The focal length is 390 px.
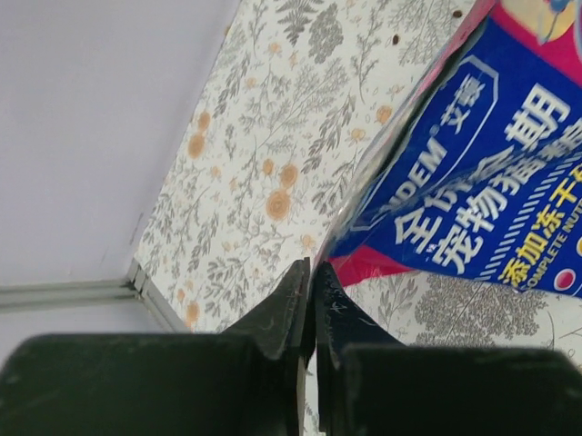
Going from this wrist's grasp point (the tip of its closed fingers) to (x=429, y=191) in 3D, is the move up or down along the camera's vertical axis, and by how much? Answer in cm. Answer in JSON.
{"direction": "up", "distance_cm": 3.1}

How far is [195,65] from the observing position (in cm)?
62.1

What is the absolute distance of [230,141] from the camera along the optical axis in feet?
1.896

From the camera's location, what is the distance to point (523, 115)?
135 millimetres

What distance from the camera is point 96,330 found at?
0.644 m

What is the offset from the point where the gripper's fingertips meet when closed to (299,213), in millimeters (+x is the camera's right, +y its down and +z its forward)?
(4, -25, 337)

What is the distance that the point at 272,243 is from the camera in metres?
0.509

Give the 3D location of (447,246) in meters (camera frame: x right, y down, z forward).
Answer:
(0.071, 0.013, 0.171)

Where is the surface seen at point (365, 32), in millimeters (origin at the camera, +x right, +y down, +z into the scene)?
(86, -216, 450)

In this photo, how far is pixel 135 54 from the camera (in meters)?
0.557

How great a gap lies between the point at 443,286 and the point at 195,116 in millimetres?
464

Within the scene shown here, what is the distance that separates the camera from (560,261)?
179 millimetres

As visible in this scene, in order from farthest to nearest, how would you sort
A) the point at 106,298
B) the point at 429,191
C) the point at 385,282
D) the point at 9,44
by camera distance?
the point at 106,298 > the point at 9,44 > the point at 385,282 > the point at 429,191

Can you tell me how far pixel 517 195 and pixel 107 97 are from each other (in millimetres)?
557

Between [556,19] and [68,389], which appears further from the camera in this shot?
[556,19]

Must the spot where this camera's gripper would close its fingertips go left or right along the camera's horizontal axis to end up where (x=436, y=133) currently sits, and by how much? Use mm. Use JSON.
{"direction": "right", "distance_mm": 45}

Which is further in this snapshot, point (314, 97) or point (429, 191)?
point (314, 97)

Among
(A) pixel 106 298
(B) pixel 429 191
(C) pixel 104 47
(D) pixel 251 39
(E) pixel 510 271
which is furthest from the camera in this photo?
(A) pixel 106 298

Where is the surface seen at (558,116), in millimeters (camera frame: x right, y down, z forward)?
(98, -37, 136)

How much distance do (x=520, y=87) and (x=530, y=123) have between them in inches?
0.57

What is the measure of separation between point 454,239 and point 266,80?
0.435 m

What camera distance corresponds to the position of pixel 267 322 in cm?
8.7

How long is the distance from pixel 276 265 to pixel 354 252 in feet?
1.150

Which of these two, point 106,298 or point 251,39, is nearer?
point 251,39

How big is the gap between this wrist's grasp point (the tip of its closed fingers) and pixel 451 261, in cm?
7.1

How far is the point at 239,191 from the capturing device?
55.6 cm

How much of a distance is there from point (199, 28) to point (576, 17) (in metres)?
0.571
